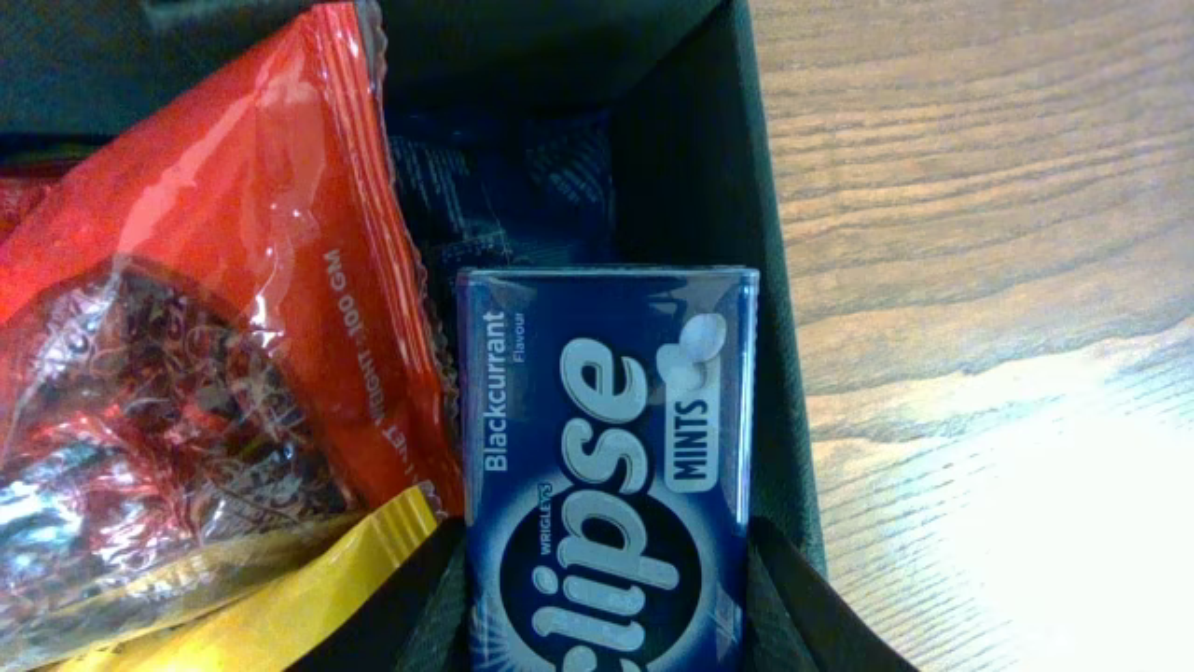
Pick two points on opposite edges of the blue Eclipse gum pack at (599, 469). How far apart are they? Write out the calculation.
Real span ≈ 3.4 cm
Edges: (467, 471), (748, 468)
Span in the image = √((748 - 467)² + (471 - 468)²) = 281 px
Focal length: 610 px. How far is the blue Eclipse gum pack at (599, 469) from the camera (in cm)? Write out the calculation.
Depth = focal length · real span / span in the image = 610 · 3.4 / 281 = 7.4 cm
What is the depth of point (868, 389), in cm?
19.8
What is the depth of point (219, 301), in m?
0.077
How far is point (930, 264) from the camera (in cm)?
20.3
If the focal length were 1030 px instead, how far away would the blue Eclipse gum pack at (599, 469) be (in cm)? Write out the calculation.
Depth = focal length · real span / span in the image = 1030 · 3.4 / 281 = 12.5 cm
